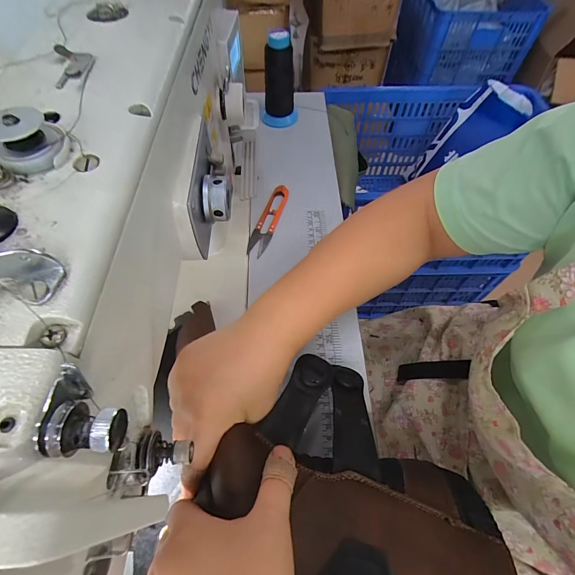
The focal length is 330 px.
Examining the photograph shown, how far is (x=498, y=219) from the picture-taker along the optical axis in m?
0.26

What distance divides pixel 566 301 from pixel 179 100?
0.30 m

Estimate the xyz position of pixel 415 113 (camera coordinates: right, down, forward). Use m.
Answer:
(0.387, -0.526, 0.984)

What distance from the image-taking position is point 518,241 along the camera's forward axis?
264 millimetres

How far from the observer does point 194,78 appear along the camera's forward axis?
0.844 ft

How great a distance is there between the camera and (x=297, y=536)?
0.20m

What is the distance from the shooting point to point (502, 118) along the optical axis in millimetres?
906

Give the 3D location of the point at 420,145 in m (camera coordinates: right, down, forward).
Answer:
(0.437, -0.469, 1.074)

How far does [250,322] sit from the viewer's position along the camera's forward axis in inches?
10.27

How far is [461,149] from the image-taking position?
92.6cm

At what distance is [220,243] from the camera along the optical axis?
412 mm

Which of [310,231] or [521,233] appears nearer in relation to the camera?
[521,233]

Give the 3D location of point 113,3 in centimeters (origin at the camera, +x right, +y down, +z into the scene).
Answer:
(-12.4, -20.2, 23.2)

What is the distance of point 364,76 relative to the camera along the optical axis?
1661mm

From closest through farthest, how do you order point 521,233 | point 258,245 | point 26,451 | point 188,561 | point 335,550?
point 26,451, point 188,561, point 335,550, point 521,233, point 258,245

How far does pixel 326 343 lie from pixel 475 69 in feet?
5.78

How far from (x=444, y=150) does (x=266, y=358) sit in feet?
3.09

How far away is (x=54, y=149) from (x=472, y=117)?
1.02 metres

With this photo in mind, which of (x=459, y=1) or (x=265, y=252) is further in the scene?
(x=459, y=1)

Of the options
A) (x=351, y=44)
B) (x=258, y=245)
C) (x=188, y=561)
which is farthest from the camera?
(x=351, y=44)

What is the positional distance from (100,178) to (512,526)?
1.681 ft

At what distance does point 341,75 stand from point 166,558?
1935mm
